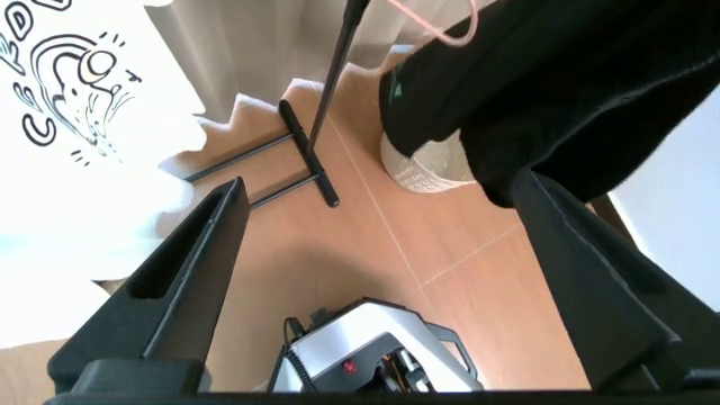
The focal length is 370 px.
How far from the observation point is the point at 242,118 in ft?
3.989

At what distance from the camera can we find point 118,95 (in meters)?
0.519

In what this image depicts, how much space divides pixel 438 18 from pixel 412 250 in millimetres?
831

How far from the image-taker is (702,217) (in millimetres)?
1139

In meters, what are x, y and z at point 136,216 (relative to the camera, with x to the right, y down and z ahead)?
(-0.411, 0.018, 0.657)

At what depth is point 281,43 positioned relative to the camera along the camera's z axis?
0.900 m

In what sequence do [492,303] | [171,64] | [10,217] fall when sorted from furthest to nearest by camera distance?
[492,303] > [171,64] > [10,217]

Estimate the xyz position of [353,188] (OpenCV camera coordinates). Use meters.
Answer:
(-0.028, -0.062, 1.267)

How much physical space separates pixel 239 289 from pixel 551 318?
3.690 ft

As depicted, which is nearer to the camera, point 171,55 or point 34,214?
point 34,214

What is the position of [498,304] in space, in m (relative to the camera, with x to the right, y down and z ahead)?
(0.495, 0.354, 1.329)

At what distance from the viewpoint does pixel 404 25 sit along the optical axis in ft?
3.984

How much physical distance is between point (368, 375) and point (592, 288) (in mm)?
921

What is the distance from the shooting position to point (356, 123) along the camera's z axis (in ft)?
4.311

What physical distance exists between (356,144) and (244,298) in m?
0.633

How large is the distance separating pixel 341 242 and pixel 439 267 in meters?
0.360

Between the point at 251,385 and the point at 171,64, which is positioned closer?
the point at 171,64

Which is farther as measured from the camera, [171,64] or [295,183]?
[295,183]

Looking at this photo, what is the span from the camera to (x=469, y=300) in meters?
1.305

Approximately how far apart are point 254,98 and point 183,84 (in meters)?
0.540

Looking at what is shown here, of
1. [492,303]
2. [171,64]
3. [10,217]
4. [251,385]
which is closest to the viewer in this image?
[10,217]

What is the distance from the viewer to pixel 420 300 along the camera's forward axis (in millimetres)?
1259

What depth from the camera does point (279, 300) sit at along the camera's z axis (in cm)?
114.8
